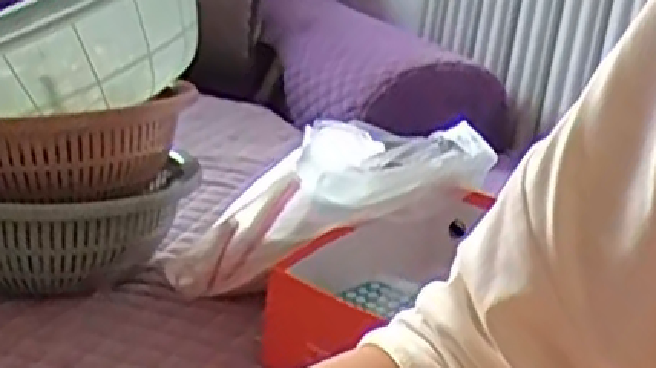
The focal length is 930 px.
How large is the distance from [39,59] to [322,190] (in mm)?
272

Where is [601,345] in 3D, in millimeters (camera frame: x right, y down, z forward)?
(88, 52, 297)

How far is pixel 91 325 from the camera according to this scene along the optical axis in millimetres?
801

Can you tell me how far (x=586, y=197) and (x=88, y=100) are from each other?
0.596 meters

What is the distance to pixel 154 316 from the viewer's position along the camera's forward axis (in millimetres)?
837

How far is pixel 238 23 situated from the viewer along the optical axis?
2034 millimetres

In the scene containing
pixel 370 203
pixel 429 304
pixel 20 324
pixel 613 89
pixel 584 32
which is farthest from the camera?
pixel 584 32

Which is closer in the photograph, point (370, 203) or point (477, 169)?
point (370, 203)

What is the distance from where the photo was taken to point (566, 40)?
1.683 meters

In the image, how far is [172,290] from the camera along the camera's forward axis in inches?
35.69

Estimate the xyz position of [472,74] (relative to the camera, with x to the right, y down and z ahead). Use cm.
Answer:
(26.1, -19.7, 167.7)

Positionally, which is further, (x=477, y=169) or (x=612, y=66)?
(x=477, y=169)

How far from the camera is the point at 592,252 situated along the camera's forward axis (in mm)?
289

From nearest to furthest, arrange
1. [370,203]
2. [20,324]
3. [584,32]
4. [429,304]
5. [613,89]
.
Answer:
[613,89] < [429,304] < [20,324] < [370,203] < [584,32]

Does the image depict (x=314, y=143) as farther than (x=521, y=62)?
No

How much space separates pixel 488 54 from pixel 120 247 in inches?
47.88

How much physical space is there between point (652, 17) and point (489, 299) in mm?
104

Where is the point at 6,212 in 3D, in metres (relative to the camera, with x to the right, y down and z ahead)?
(-0.267, 0.024, 0.770)

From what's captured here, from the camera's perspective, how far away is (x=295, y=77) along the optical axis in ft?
6.899

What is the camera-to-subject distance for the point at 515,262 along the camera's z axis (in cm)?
30.9

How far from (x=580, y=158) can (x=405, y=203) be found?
2.002ft

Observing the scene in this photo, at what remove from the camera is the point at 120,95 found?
0.841 metres

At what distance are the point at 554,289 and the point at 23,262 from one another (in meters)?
0.621
